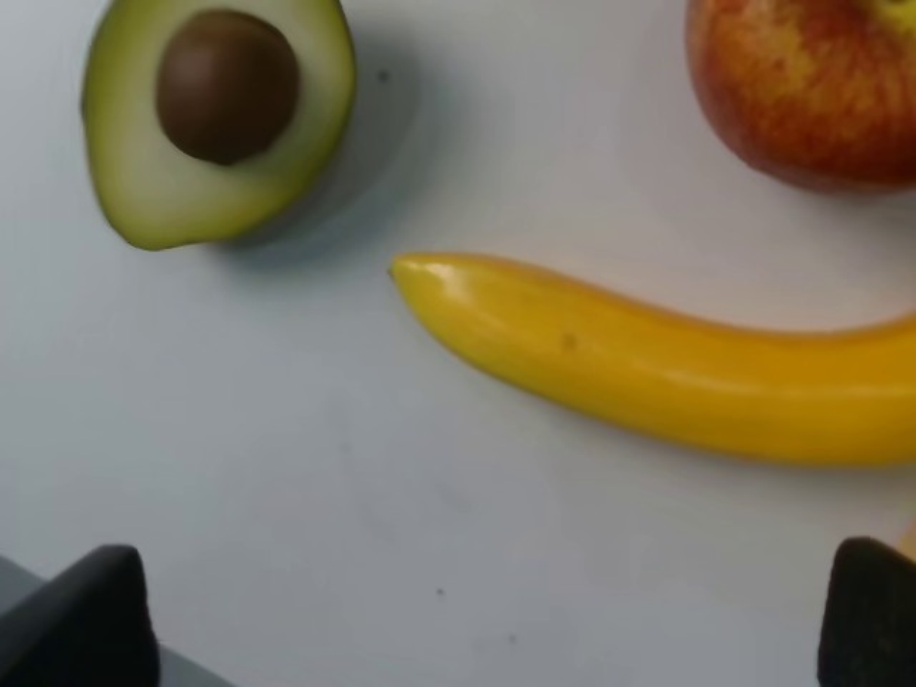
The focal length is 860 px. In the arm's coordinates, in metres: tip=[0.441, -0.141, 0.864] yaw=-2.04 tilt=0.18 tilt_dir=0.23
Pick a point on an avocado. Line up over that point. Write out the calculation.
Avocado: pixel (216, 116)
Going straight down, the gripper lands at: (519, 362)
Offset right in the picture ≈ -0.075 m
Offset up in the picture ≈ 0.062 m
Picture right, in the arm's axes = (cos(yaw), sin(yaw)) = (cos(-2.04), sin(-2.04)) = (-0.452, -0.892)
Picture up, in the arm's axes = (-sin(yaw), cos(yaw)) = (0.892, -0.452)
Move = offset right × picture right + offset up × picture up = -0.075 × (-0.452, -0.892) + 0.062 × (0.892, -0.452) = (0.089, 0.039) m
Target = tip + move = (0.441, -0.141) + (0.089, 0.039) = (0.530, -0.102) m
Length of the move = √(0.089² + 0.039²) = 0.097 m
Already lined up (within 0.02 m)? 0.097 ≥ 0.02, so no
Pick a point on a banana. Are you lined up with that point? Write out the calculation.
Banana: pixel (644, 359)
Going straight down, the gripper lands at: (519, 362)
Offset right in the picture ≈ 0.031 m
Offset up in the picture ≈ 0.002 m
Picture right, in the arm's axes = (cos(yaw), sin(yaw)) = (cos(-2.04), sin(-2.04)) = (-0.452, -0.892)
Picture up, in the arm's axes = (-sin(yaw), cos(yaw)) = (0.892, -0.452)
Move = offset right × picture right + offset up × picture up = 0.031 × (-0.452, -0.892) + 0.002 × (0.892, -0.452) = (-0.012, -0.029) m
Target = tip + move = (0.441, -0.141) + (-0.012, -0.029) = (0.429, -0.170) m
Length of the move = √((-0.012)² + (-0.029)²) = 0.031 m
Lined up (within 0.02 m)? 0.031 ≥ 0.02, so no
